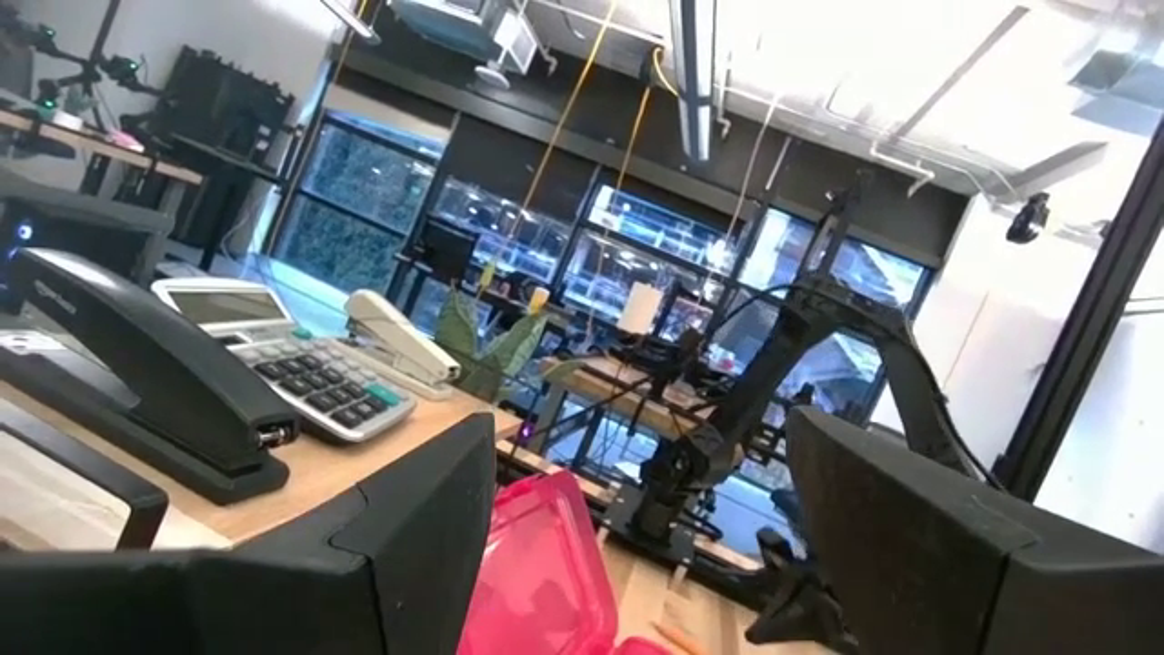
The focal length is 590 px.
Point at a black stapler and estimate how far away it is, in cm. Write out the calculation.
Position in the image: (175, 401)
Edge pixels: (108, 439), (181, 315)
Span in the image = √((181 − 108)² + (439 − 315)²) = 144 px
Real span ≈ 6.1 cm
Distance = focal length × real span / span in the image = 590 × 6.1 / 144 = 25.0 cm
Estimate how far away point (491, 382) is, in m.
0.61
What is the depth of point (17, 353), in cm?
25.8
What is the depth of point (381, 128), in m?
3.98
